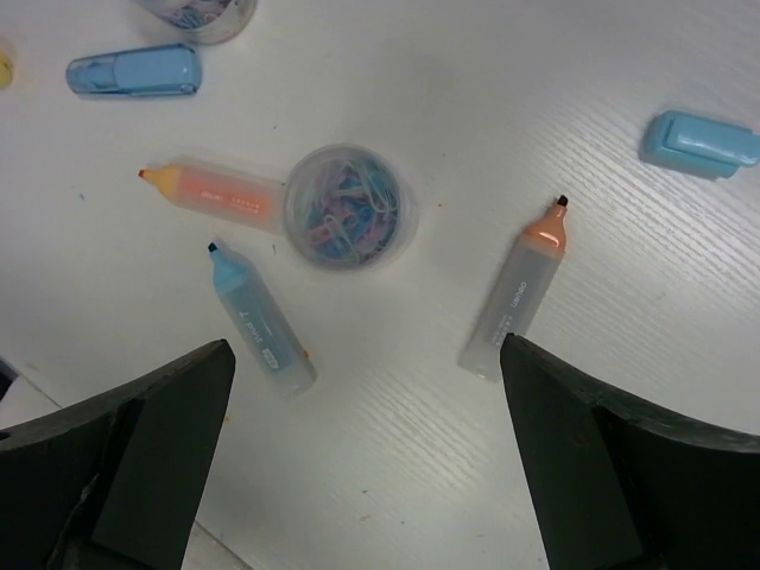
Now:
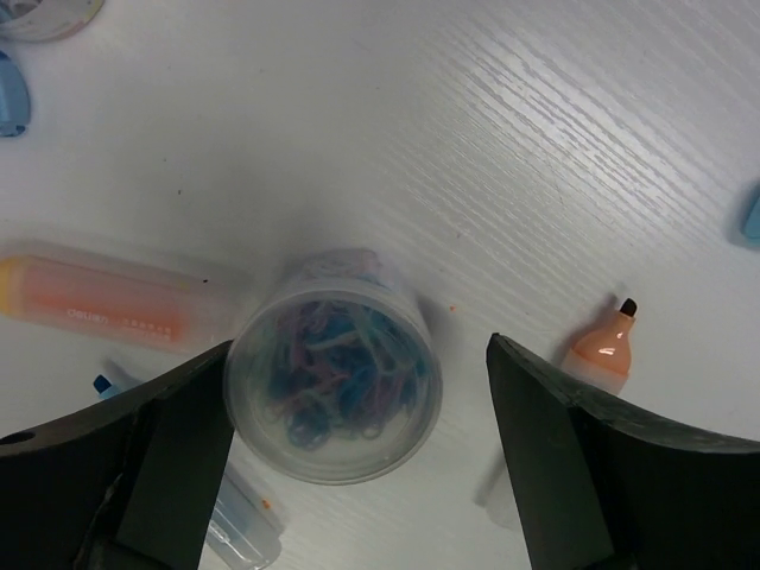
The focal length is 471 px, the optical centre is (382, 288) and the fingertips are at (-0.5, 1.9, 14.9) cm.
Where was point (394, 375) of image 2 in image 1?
[384, 213]
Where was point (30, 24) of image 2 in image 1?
[211, 29]
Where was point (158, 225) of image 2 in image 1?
[260, 147]
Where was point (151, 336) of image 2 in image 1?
[247, 210]
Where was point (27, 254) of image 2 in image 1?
[183, 164]
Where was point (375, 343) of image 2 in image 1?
[373, 194]
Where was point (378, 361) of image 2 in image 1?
[374, 205]
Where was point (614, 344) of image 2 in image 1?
[552, 227]
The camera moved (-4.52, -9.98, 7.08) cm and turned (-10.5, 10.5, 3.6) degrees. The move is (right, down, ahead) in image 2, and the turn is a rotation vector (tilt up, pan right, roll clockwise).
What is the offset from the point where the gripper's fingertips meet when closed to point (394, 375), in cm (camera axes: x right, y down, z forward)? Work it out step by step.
Same point in image 1: (384, 213)
Lens distortion: small
With the camera's turn undone = (384, 213) rotated by (10.5, -10.5, -3.6) degrees = (287, 121)
Disparity in y = 121 - 375 = -254 px
Pixels from centre = 121 - 288 = -167 px
Depth = (focal length × move down - pixels from centre × move ahead) / disparity = (471 × (-9.98) - (-167) × 7.08) / (-254) = (-4700.58 - (-1182.36)) / (-254) = -3518.22 / (-254) = 13.9 cm
Right of the camera = (x - centre x) × depth / focal length = (394 - 382) × 13.9 / 471 = 0.4 cm
Down from the camera = (y - centre y) × depth / focal length = (375 - 288) × 13.9 / 471 = 2.6 cm
Offset = (right, down, depth) - fingertips = (0.4, 2.6, 13.9) - (-0.5, 1.9, 14.9) = (0.9, 0.7, -1.0) cm
Would the fingertips close on that exact spot? yes
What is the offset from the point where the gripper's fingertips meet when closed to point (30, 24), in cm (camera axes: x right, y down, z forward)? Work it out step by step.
Same point in image 1: (211, 29)
Lens distortion: small
With the camera's turn undone = (211, 29) rotated by (10.5, -10.5, -3.6) degrees = (48, -116)
Disparity in y = -116 - 24 = -140 px
Pixels from centre = -116 - 288 = -404 px
Depth = (focal length × move down - pixels from centre × move ahead) / disparity = (471 × (-9.98) - (-404) × 7.08) / (-140) = (-4700.58 - (-2860.32)) / (-140) = -1840.26 / (-140) = 13.1 cm
Right of the camera = (x - centre x) × depth / focal length = (30 - 382) × 13.1 / 471 = -9.8 cm
Down from the camera = (y - centre y) × depth / focal length = (24 - 288) × 13.1 / 471 = -7.3 cm
Offset = (right, down, depth) - fingertips = (-9.8, -7.3, 13.1) - (-0.5, 1.9, 14.9) = (-9.3, -9.2, -1.8) cm
Would the fingertips close on that exact spot? no
